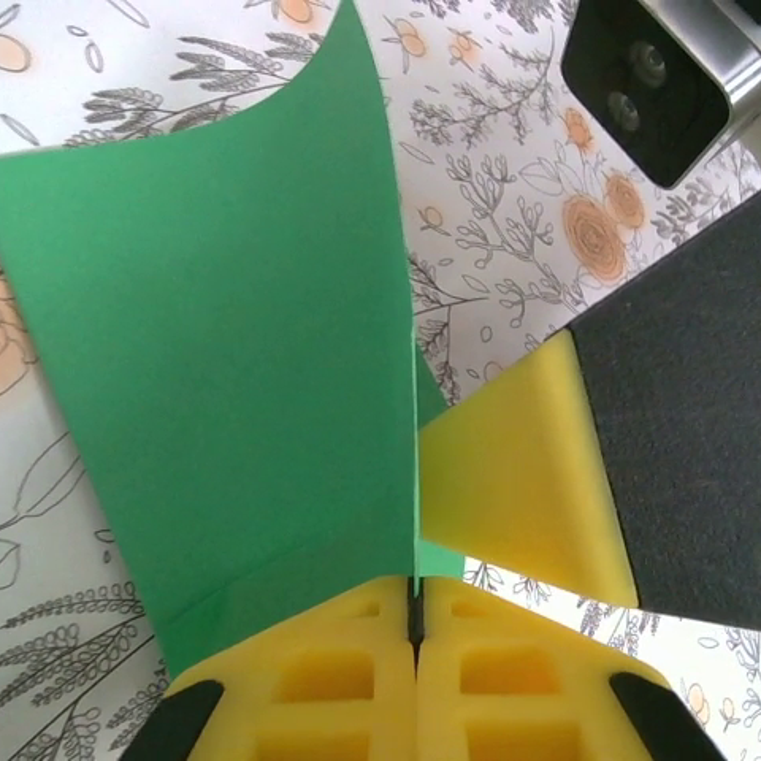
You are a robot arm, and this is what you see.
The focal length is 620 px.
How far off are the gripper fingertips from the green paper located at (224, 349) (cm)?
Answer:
7.2 cm.
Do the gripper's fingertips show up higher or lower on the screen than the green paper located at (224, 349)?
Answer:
Lower.
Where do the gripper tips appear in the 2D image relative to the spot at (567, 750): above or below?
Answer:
Above.
